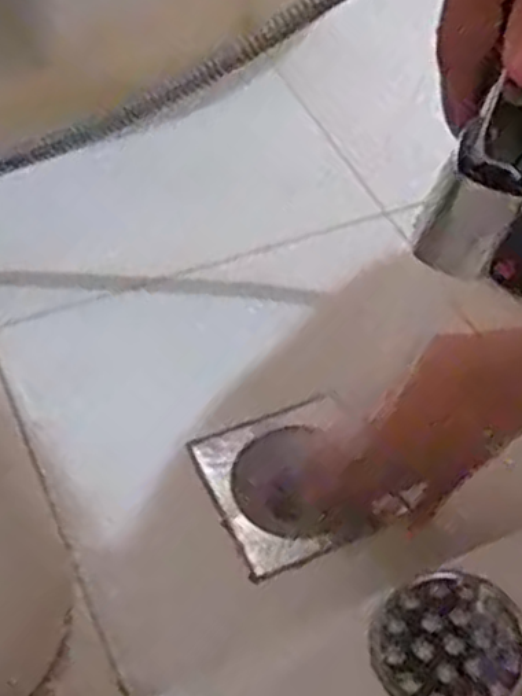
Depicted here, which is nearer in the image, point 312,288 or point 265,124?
point 312,288

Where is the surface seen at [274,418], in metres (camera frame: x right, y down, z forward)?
(0.008, 0.044, 0.596)

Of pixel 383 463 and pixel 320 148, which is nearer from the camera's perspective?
pixel 383 463

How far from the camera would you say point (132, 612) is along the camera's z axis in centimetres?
50.8

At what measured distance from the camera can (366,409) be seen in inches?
23.20

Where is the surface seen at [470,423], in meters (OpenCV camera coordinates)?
(0.126, 0.046, 0.562)

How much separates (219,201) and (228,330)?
0.173 meters

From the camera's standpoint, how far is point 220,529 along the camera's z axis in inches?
21.52

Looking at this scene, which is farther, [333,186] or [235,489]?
[333,186]

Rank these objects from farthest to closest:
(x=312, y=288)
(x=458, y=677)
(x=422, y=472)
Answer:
(x=312, y=288) → (x=422, y=472) → (x=458, y=677)

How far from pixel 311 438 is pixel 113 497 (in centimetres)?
12.3

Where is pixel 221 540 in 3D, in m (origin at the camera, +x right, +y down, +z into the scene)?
(-0.022, 0.110, 0.541)

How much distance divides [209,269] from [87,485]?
0.620 feet

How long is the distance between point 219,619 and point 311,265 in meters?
0.269

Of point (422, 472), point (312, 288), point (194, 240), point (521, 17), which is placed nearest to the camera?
point (521, 17)

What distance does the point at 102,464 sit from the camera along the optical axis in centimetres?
57.1

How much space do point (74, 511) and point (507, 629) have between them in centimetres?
25.8

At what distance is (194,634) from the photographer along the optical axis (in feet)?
1.629

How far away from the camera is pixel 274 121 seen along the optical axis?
2.571 ft

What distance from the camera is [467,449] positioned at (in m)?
0.550

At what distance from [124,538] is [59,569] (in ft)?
0.124

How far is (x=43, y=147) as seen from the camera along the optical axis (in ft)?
1.860

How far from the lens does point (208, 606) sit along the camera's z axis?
20.11 inches
